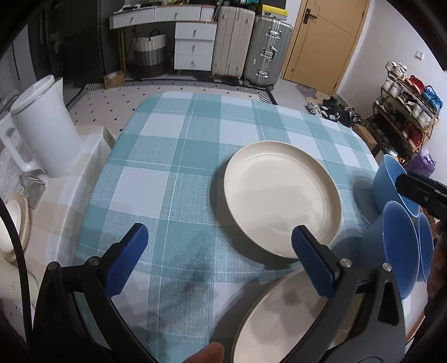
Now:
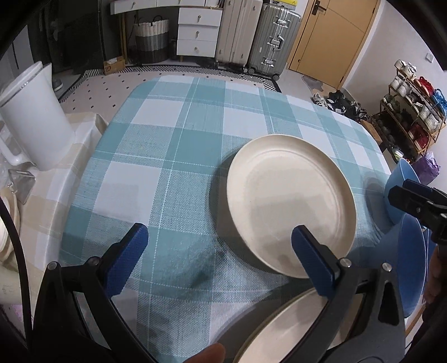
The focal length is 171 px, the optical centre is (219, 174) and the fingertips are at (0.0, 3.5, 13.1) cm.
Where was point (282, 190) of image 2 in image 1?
[272, 188]
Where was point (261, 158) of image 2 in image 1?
[253, 161]
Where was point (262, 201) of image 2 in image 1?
[255, 197]
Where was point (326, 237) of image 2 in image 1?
[315, 228]
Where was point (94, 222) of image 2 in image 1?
[110, 217]
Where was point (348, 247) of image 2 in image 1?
[333, 235]
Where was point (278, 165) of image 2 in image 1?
[269, 167]
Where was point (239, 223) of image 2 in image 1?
[236, 215]
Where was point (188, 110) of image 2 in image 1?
[189, 123]
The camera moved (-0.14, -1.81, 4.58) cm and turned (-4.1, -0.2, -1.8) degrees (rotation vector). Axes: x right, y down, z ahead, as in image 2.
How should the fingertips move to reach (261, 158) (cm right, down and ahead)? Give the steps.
In image 1: (253, 161)
Lens distortion: small
With the camera's turn undone = (253, 161) rotated by (4.1, 0.2, 1.8) degrees = (254, 150)
Shift in y = 150 - 158 = -8 px, too small to triangulate
Depth by eye ≈ 25.4 cm
Right of the camera ≈ 6.4 cm
Down from the camera ≈ -2.5 cm
Offset = (right, down, depth) - fingertips = (6.4, -2.5, 25.4) - (0.0, 3.5, 13.1) = (6.4, -6.0, 12.3) cm
Would the fingertips close on that exact spot? no
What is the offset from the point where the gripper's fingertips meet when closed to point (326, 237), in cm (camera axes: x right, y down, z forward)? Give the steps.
In image 1: (315, 228)
Lens distortion: too large to triangulate
Depth by eye ≈ 20.6 cm
Right of the camera ≈ 15.9 cm
Down from the camera ≈ 9.4 cm
Offset = (right, down, depth) - fingertips = (15.9, 9.4, 20.6) - (0.0, 3.5, 13.1) = (15.9, 5.9, 7.5) cm
Would the fingertips close on that exact spot? no
